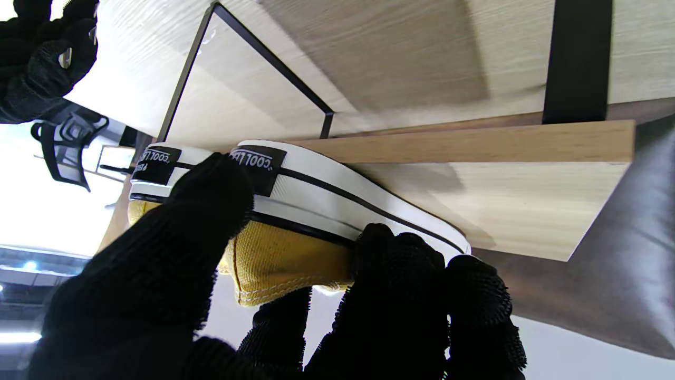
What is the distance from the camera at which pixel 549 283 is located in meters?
0.262

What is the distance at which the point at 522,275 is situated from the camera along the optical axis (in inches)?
10.95

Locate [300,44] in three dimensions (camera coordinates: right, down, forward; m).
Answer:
(-0.031, -0.166, 0.303)

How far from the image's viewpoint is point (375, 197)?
5.18 inches

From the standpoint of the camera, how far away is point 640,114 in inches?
9.79

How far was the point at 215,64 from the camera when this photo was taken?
0.383m

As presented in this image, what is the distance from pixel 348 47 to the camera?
289 millimetres

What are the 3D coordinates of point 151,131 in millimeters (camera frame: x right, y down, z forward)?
(-515, -203, 827)

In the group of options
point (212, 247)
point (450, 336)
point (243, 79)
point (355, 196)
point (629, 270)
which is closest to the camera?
point (212, 247)

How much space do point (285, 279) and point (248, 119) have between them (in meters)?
0.488

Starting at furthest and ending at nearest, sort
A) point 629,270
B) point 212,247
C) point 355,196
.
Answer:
point 629,270
point 355,196
point 212,247

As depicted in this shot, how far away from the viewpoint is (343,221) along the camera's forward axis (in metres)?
0.121

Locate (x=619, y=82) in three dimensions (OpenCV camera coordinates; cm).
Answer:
(23.9, -9.8, 23.4)

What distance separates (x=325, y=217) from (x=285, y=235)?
18 millimetres

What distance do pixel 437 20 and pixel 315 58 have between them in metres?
0.136

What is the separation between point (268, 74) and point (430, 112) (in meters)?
0.215

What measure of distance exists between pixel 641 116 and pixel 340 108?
1.028ft

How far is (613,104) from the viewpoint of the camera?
0.845 ft

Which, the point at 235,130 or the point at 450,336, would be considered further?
the point at 235,130

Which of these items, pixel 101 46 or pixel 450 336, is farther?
pixel 101 46

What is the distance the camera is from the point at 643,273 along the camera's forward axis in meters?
0.223

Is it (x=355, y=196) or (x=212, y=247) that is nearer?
(x=212, y=247)
